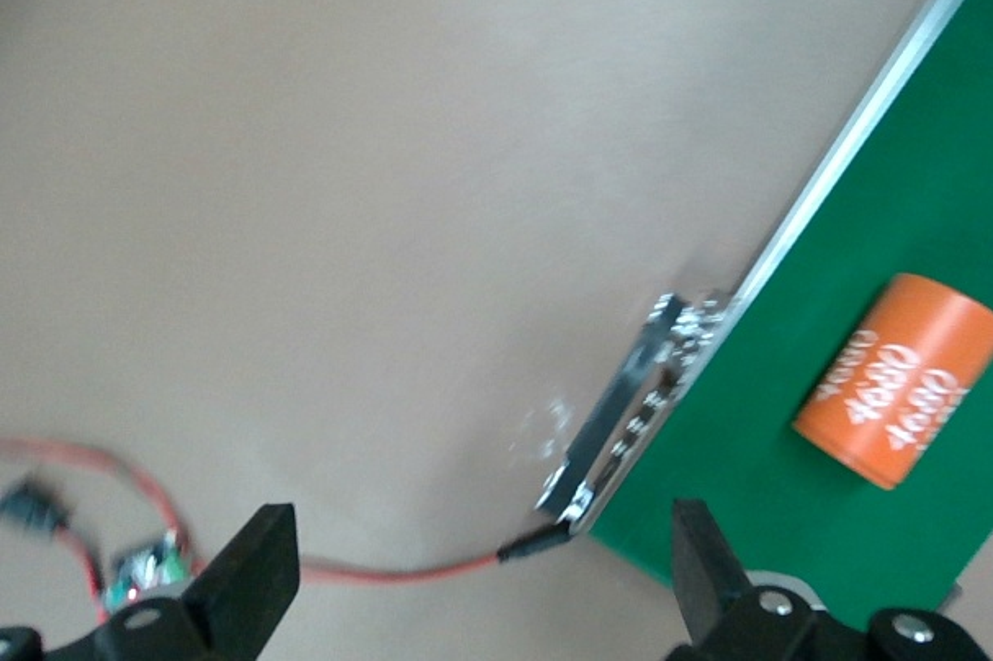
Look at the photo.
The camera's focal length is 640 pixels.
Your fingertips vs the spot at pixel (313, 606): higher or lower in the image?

higher

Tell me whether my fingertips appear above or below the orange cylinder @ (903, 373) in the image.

below

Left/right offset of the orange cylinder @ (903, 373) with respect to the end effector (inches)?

6.5 to the right

